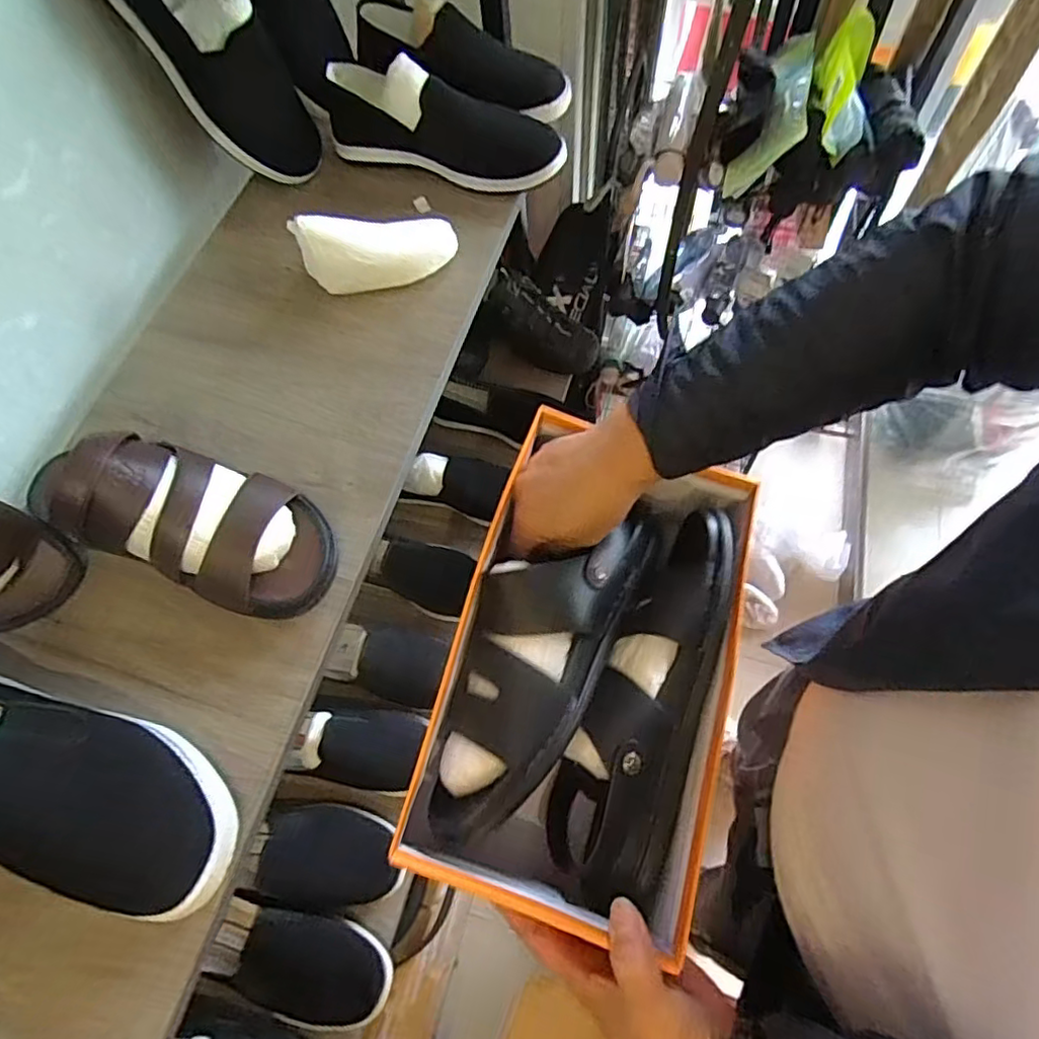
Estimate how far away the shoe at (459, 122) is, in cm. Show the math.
Opposite edges: (328, 95), (567, 153)
Real span parallel to the image plane ≈ 24.7 cm
Span in pixels = √((567 − 328)² + (153 − 95)²) = 246 px
Focal length ≈ 610 px
Distance from the camera = focal length × real span ÷ span in pixels = 610 × 24.7 ÷ 246 = 61.2 cm
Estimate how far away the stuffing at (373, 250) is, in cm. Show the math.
Opposite edges: (295, 241), (458, 244)
Real span parallel to the image plane ≈ 15.1 cm
Span in pixels = √((458 − 295)² + (244 − 241)²) = 163 px
Distance from the camera = focal length × real span ÷ span in pixels = 610 × 15.1 ÷ 163 = 56.5 cm
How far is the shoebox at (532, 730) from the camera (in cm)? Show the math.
Opposite edges: (689, 476), (603, 949)
Real span parallel to the image plane ≈ 33.9 cm
Span in pixels = √((689 − 603)² + (949 − 476)²) = 481 px
Distance from the camera = focal length × real span ÷ span in pixels = 610 × 33.9 ÷ 481 = 43.0 cm
